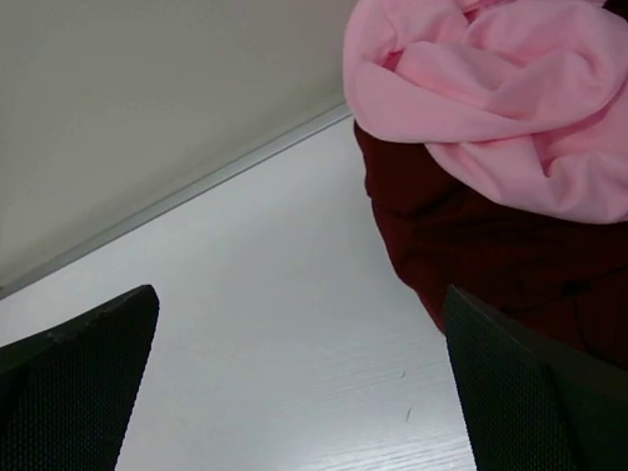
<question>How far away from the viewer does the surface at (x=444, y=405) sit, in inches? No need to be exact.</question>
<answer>17 in</answer>
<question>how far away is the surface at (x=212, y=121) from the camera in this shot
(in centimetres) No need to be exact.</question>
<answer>62 cm</answer>
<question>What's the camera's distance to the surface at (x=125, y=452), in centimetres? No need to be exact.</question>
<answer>61 cm</answer>
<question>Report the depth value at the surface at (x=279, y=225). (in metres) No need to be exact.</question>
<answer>0.61 m</answer>
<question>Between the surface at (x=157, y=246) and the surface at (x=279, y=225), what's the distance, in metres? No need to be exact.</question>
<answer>0.22 m</answer>
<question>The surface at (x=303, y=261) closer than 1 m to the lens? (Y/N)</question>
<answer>Y</answer>
